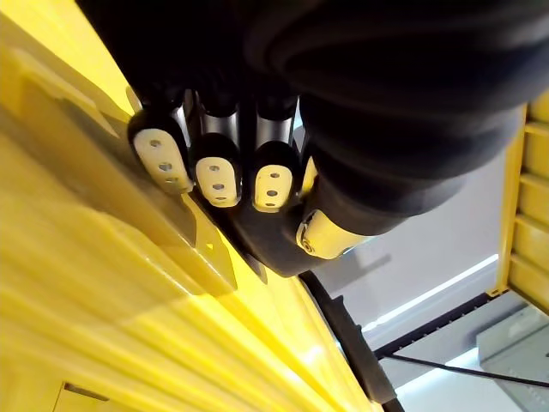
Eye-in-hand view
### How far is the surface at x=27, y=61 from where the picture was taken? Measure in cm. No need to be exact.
approximately 8 cm

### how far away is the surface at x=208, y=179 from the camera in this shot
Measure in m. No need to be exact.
approximately 0.11 m

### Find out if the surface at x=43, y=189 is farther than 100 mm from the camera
no

